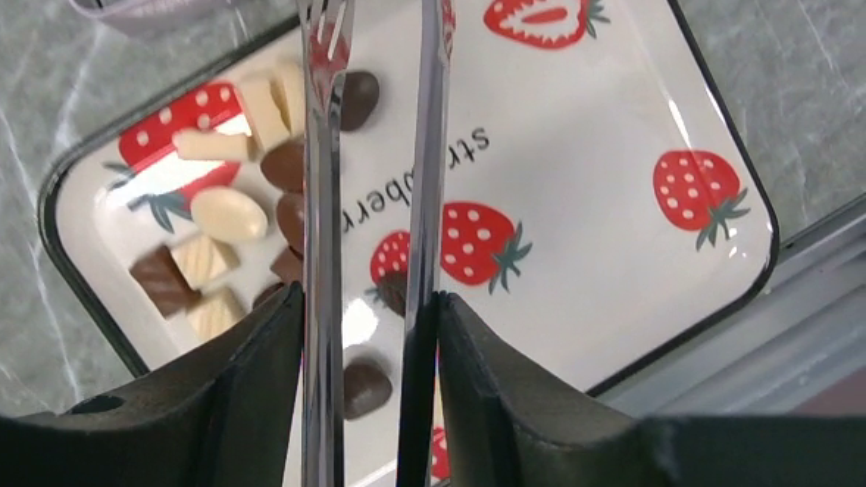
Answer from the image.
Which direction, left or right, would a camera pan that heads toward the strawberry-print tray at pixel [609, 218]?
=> right
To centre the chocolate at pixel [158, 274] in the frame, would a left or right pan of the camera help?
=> left
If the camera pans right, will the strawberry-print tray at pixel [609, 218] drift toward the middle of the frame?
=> yes
